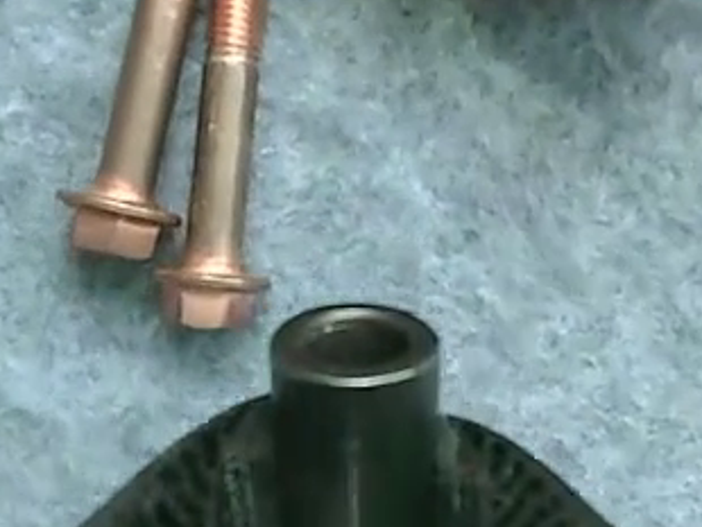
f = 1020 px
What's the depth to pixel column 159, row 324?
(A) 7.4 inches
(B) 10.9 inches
A
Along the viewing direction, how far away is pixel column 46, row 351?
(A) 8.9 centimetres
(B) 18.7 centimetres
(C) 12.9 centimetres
B
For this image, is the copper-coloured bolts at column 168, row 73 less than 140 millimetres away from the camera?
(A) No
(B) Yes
A
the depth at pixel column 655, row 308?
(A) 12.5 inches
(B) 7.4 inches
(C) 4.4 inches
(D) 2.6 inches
B
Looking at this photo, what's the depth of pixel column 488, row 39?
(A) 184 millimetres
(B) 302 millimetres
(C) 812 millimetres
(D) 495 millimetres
A
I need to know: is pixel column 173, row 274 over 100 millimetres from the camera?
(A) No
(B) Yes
B
